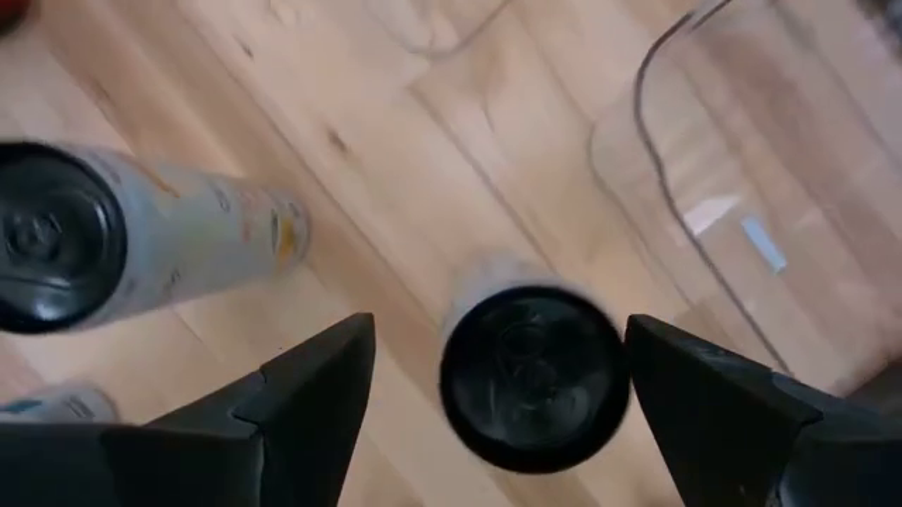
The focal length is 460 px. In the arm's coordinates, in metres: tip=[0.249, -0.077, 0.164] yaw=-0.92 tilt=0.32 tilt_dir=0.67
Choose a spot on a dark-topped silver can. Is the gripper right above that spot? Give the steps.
Dark-topped silver can: at (533, 373)
Where the gripper would land: (504, 334)
Gap right in the image ≈ 0.004 m
Gap up in the image ≈ -0.003 m
Image right, in the arm's axes = (cos(yaw), sin(yaw)) = (cos(-0.92), sin(-0.92)) = (0.606, -0.796)
Image up, in the arm's axes = (-sin(yaw), cos(yaw)) = (0.796, 0.606)
Move = gap right × image right + gap up × image up = 0.004 × (0.606, -0.796) + (-0.003) × (0.796, 0.606) = (0.000, -0.005) m
Target = tip + move = (0.249, -0.077) + (0.000, -0.005) = (0.249, -0.082) m
Distance to move = √(0.000² + (-0.005)²) = 0.005 m
Lined up (within 0.02 m)? 0.005 < 0.02, so yes
